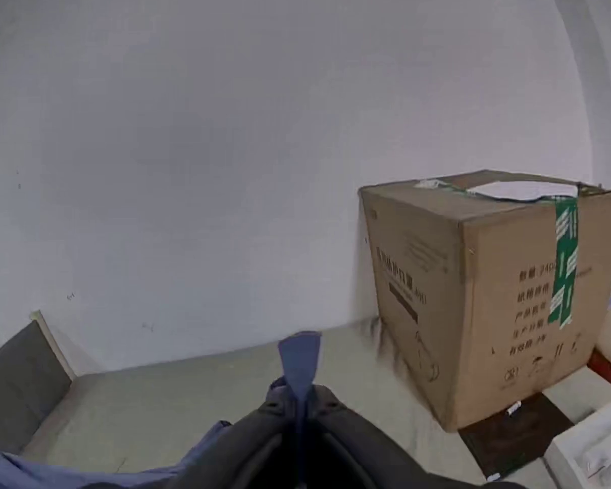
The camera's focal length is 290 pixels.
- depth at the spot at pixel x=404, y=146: 95.3cm
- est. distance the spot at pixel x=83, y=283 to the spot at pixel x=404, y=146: 136.2cm
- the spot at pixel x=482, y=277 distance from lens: 41.4cm
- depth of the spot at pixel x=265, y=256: 100.5cm
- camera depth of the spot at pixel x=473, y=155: 97.9cm
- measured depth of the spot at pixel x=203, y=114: 86.5cm
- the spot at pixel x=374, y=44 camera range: 84.9cm
